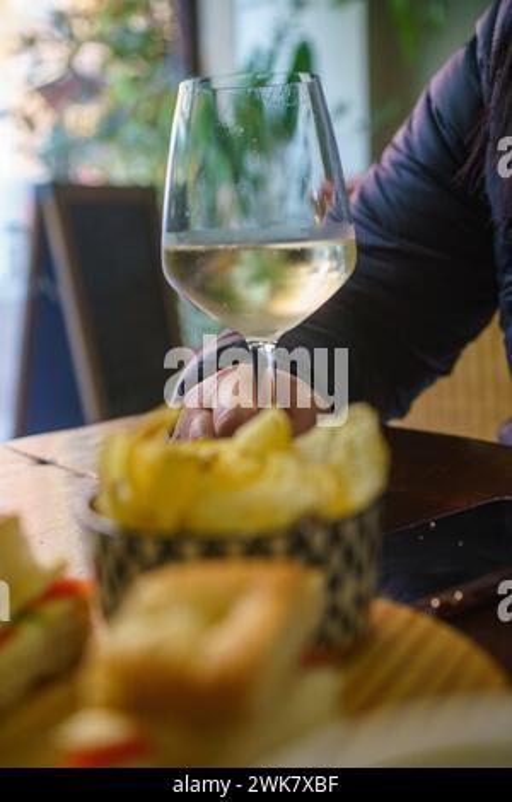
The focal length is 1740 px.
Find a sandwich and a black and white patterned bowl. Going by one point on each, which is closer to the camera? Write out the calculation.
Sandwich: at (202, 669), depth ≈ 55.3 cm
Black and white patterned bowl: at (297, 541), depth ≈ 61.5 cm
Compare the depths: 55.3 < 61.5
Answer: sandwich
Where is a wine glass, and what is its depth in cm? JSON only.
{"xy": [255, 205], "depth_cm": 86.8}
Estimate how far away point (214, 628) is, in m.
0.570
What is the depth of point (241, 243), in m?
0.867
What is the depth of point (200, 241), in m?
0.880
